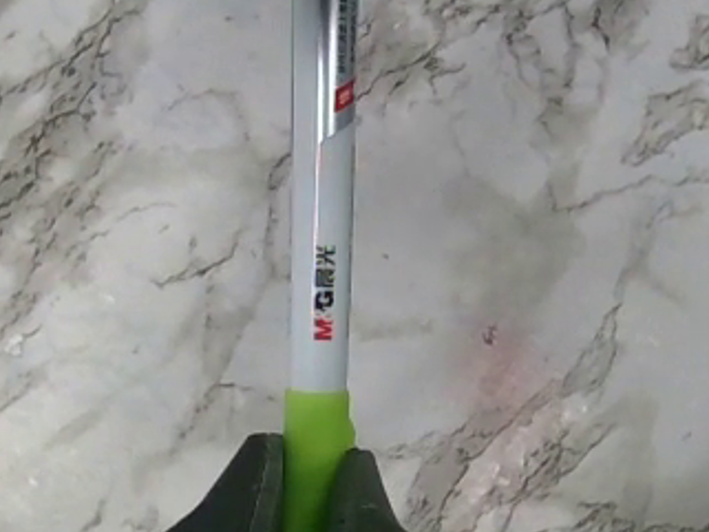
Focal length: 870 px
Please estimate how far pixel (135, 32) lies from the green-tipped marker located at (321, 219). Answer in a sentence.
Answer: The actual distance between pixel (135, 32) and the green-tipped marker located at (321, 219) is close to 193 mm.
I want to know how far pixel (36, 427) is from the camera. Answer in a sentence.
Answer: The estimated depth of pixel (36, 427) from the camera is 273 mm.
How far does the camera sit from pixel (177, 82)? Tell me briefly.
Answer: Along the camera's viewing axis, pixel (177, 82) is 301 mm out.
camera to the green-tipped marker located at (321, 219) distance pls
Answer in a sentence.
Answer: The green-tipped marker located at (321, 219) lies at roughly 138 mm from the camera.
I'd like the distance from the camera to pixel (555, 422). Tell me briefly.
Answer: The distance between the lens and pixel (555, 422) is 293 mm.
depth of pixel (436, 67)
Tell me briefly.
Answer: The z-distance from the camera to pixel (436, 67) is 313 mm.
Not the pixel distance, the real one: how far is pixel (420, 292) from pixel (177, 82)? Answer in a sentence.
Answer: Pixel (177, 82) lies at a distance from pixel (420, 292) of about 109 mm.
